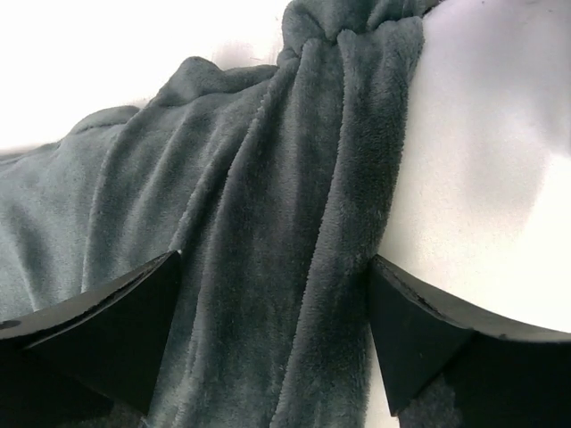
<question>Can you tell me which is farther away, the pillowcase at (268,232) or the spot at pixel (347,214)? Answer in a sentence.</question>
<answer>Checking the pillowcase at (268,232) against the spot at pixel (347,214), the farther from the camera turns out to be the pillowcase at (268,232).</answer>
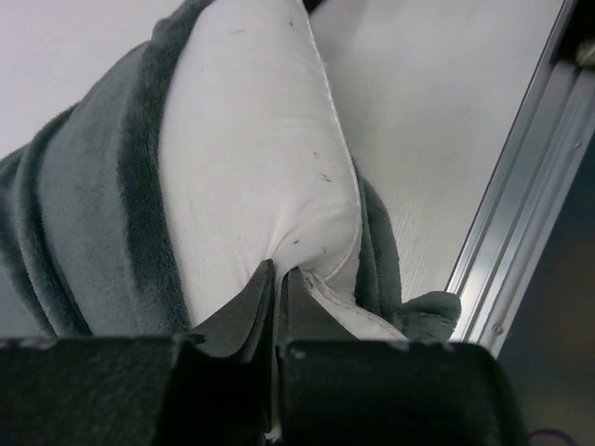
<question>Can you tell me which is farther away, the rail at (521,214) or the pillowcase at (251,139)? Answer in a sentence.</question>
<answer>Checking the rail at (521,214) against the pillowcase at (251,139), the farther from the camera turns out to be the rail.</answer>
